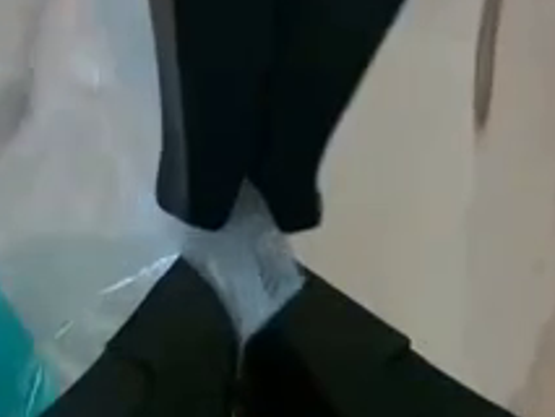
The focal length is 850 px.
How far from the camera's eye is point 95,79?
0.265 metres

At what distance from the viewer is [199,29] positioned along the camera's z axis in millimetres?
76

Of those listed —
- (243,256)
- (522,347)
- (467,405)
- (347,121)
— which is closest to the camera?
(467,405)

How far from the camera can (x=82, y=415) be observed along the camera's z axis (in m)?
0.062

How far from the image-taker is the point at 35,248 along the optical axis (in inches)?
9.27

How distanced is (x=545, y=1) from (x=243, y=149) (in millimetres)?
252

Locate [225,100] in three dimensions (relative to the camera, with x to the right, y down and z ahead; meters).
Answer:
(-0.005, -0.010, 0.079)

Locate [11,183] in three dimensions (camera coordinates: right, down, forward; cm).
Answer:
(-7.9, -0.7, 24.3)

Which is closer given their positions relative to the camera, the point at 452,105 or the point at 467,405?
the point at 467,405

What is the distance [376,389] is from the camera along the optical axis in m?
0.069

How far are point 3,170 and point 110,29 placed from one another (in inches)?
2.48

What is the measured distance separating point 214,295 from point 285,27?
28mm

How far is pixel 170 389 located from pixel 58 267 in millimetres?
176

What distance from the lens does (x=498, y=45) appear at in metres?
0.294

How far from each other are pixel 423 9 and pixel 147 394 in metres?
0.253

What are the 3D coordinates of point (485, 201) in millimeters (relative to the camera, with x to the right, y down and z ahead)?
(60, -3, 265)

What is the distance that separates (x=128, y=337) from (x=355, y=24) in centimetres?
3.5

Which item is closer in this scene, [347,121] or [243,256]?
[243,256]

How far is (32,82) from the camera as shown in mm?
261

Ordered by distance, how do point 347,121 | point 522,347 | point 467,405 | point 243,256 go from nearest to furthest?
point 467,405 < point 243,256 < point 522,347 < point 347,121

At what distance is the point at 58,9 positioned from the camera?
10.84 inches

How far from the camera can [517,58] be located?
0.292 meters

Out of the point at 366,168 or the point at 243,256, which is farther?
the point at 366,168
